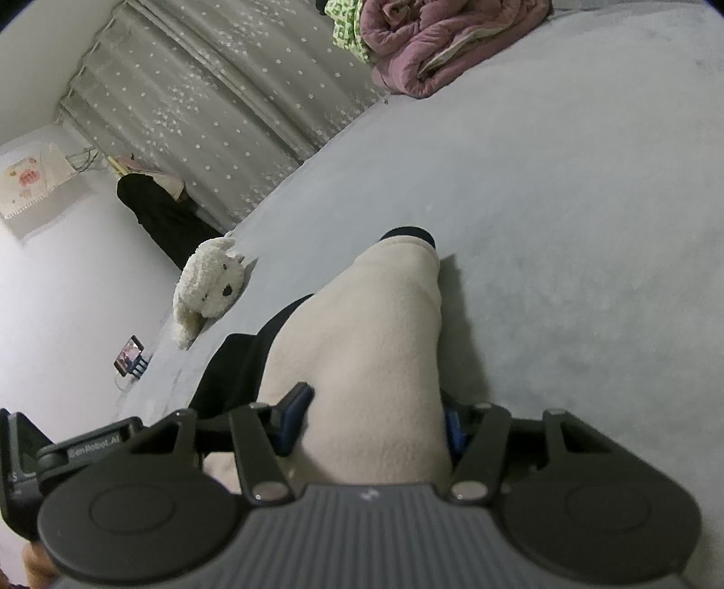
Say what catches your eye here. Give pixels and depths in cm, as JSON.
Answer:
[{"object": "stand", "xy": [131, 356], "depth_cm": 105.5}]

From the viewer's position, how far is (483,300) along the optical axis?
0.577 ft

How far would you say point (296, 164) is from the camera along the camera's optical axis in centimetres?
226.6

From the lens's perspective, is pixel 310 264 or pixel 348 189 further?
pixel 348 189

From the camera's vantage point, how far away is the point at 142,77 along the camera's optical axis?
66.02 inches

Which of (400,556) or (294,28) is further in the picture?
(294,28)

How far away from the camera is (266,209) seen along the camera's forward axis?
43.78 inches

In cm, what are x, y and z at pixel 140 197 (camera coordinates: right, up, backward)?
(-181.3, 89.3, -209.9)

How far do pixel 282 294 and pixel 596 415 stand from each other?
0.37 metres

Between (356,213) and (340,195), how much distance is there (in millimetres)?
136

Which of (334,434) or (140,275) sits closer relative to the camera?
(334,434)

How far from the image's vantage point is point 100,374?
1.46 m

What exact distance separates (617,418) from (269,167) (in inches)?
101.54

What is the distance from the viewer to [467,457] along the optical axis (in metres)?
0.07

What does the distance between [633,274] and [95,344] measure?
7.433 ft

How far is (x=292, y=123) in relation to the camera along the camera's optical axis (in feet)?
6.78

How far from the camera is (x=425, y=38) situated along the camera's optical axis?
1.884ft

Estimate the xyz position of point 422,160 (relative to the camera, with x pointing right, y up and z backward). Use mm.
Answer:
(64, 182, -377)
